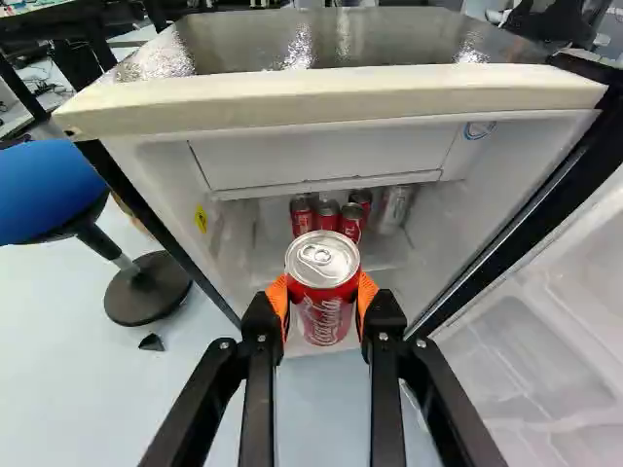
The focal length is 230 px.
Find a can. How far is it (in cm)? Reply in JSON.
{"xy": [323, 263], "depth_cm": 16.3}
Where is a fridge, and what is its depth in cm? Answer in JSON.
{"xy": [243, 111], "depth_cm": 16.5}
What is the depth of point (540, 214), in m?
0.268
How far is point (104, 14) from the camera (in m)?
1.279
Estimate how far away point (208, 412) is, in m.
0.099
